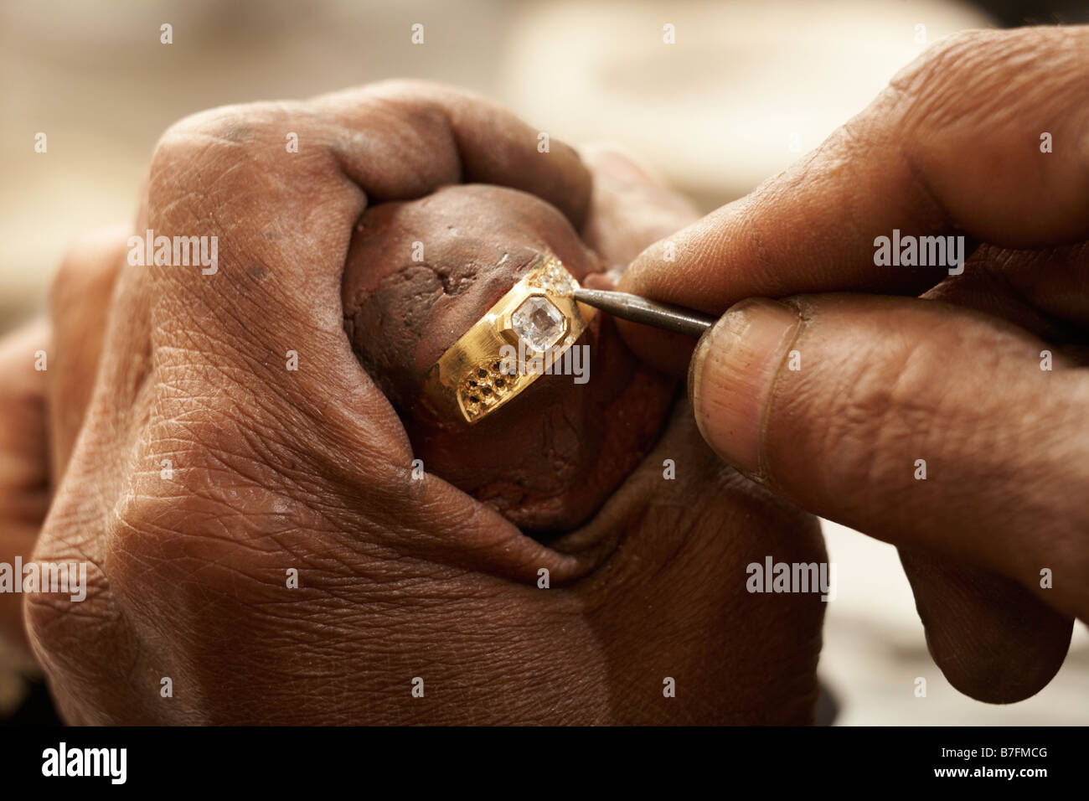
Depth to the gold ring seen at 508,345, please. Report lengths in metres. roughly 0.155 metres
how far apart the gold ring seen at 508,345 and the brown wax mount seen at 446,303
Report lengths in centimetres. roughly 0.9 centimetres
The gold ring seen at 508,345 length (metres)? roughly 0.021 metres
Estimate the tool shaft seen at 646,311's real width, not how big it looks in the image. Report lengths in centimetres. roughly 0.3 centimetres
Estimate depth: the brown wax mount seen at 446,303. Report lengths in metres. roughly 0.159 metres
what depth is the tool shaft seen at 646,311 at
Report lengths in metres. roughly 0.158 metres
